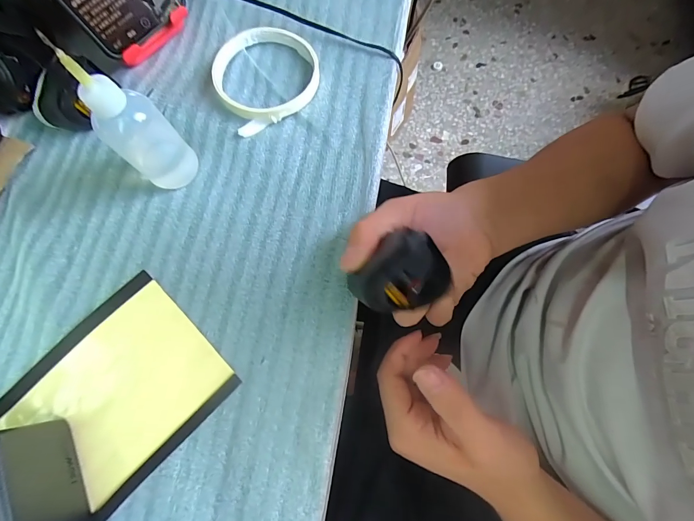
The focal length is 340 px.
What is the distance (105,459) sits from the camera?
8.36 inches

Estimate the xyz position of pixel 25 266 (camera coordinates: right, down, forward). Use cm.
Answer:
(-23.2, 0.4, 24.8)

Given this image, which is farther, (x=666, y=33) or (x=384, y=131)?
(x=666, y=33)

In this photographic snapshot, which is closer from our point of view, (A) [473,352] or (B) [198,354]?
(B) [198,354]

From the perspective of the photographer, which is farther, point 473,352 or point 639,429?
point 473,352

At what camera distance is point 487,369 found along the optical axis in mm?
342

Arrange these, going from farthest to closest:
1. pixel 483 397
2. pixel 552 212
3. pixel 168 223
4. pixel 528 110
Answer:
pixel 528 110 > pixel 483 397 > pixel 552 212 > pixel 168 223

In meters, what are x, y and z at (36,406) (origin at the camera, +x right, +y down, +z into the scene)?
(-0.202, 0.095, 0.224)

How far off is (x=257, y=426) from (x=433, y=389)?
0.111m

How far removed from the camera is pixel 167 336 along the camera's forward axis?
9.12 inches

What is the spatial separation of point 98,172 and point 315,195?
6.80 inches

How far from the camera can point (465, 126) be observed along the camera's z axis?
3.682ft

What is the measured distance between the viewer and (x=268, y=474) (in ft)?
0.673

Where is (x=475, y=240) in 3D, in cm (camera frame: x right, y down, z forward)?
(9.0, -1.4, 24.1)

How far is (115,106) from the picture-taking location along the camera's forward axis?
19.3cm

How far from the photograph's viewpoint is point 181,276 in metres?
0.243

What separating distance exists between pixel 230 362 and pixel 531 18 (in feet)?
5.079

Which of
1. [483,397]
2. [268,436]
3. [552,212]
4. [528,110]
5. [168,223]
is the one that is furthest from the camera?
[528,110]

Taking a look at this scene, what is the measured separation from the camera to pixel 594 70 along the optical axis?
45.71 inches

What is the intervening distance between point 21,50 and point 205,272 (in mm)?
235

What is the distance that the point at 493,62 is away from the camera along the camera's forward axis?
3.896ft

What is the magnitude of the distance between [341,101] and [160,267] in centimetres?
18.7

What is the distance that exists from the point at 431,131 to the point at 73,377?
3.696 ft
